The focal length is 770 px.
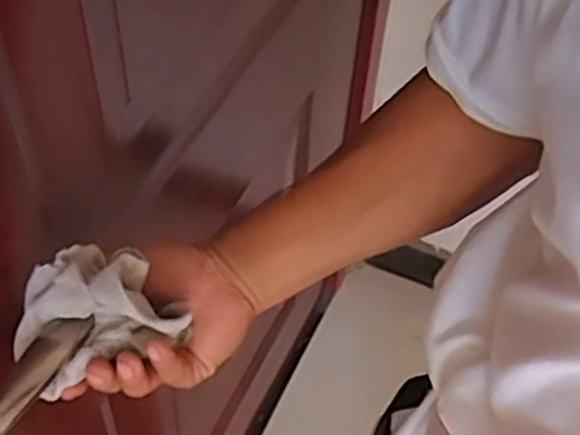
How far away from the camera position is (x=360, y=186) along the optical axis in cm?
48.9

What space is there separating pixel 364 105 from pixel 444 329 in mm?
823

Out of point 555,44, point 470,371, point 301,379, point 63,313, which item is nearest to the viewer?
point 555,44

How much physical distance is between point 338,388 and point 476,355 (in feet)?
3.710

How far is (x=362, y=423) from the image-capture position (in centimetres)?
148.7

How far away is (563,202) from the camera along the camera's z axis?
0.323 meters

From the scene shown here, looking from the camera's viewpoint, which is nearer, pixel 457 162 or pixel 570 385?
pixel 570 385

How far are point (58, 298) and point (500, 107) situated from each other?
277 mm

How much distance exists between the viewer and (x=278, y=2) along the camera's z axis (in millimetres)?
808

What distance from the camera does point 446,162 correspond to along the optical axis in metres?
0.480

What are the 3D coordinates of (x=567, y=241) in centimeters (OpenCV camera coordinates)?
(10.7, 1.0, 32.1)

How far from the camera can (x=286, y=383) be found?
58.88 inches

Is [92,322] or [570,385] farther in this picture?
[92,322]

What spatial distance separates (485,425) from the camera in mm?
375

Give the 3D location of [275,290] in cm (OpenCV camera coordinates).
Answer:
(-1.1, 4.9, 51.9)

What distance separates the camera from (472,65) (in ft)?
1.424

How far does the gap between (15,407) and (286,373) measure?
1.080 m

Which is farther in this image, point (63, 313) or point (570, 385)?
point (63, 313)

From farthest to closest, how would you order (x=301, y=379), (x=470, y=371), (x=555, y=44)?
(x=301, y=379), (x=470, y=371), (x=555, y=44)

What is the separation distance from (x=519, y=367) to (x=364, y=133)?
0.639 feet

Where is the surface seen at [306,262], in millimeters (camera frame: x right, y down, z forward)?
(10, 30, 509)

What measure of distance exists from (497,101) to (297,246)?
0.502ft

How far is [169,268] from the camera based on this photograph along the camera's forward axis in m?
0.511
